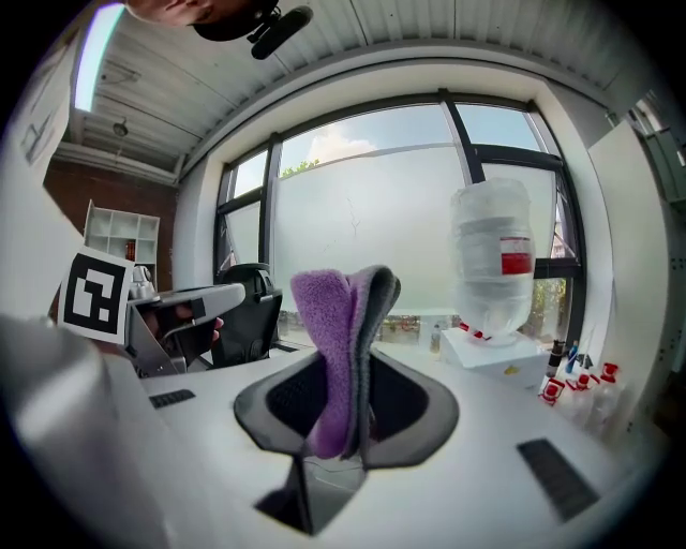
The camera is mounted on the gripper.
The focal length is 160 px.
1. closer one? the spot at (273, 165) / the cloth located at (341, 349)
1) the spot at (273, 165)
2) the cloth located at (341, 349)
2) the cloth located at (341, 349)
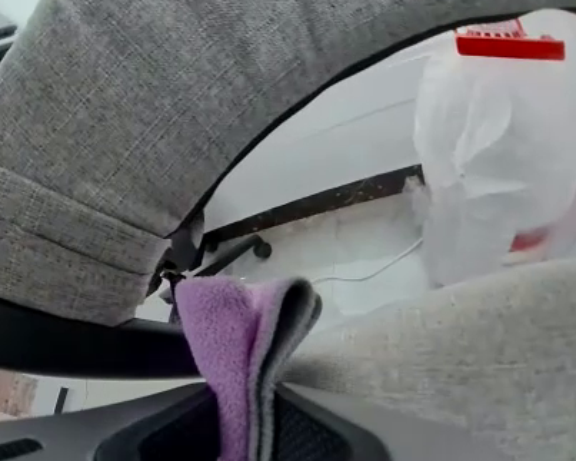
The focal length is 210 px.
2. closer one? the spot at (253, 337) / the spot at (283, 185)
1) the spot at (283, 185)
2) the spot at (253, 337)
2) the spot at (253, 337)
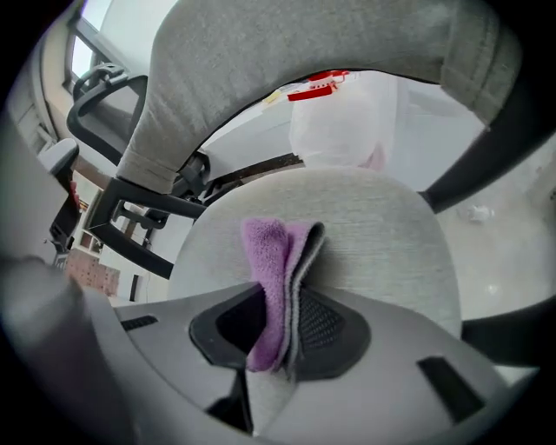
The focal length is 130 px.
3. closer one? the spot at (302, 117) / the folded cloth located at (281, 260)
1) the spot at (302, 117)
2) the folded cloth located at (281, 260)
2) the folded cloth located at (281, 260)
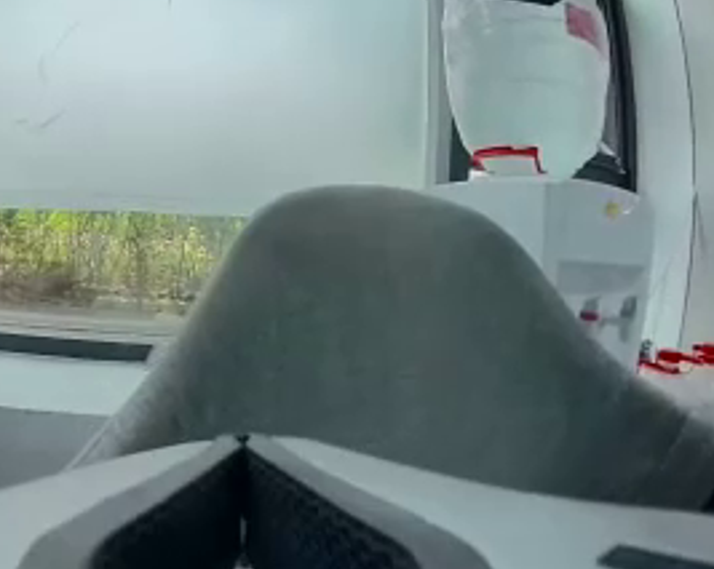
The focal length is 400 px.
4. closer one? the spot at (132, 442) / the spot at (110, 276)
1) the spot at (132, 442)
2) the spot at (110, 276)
1) the spot at (132, 442)
